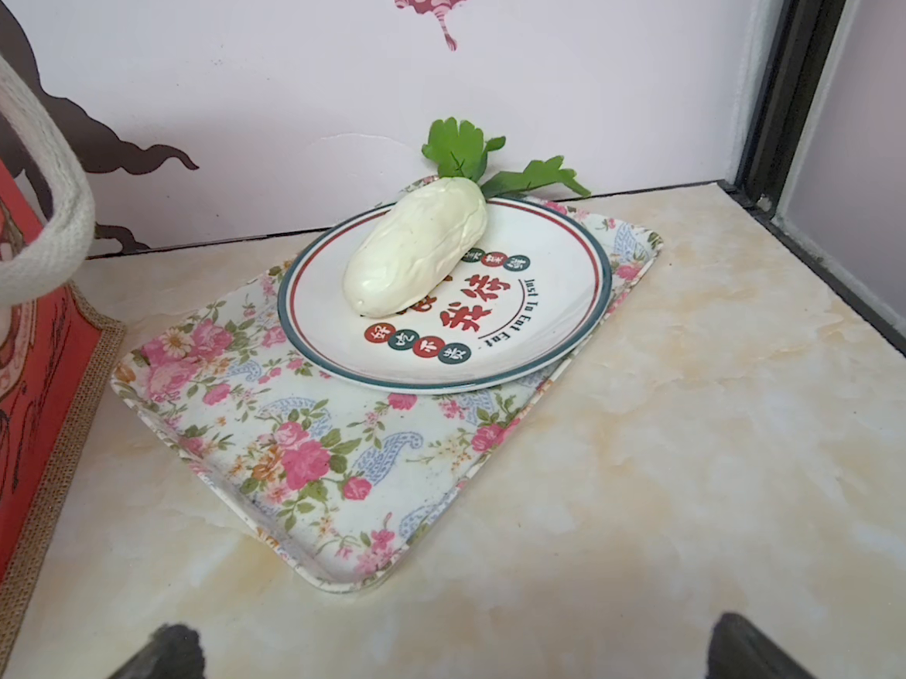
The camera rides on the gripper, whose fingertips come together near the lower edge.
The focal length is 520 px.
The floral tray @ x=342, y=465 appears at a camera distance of 10 inches.
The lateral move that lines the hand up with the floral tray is 2 inches to the left.
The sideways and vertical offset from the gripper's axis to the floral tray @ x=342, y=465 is 2 inches to the left and 3 inches down.
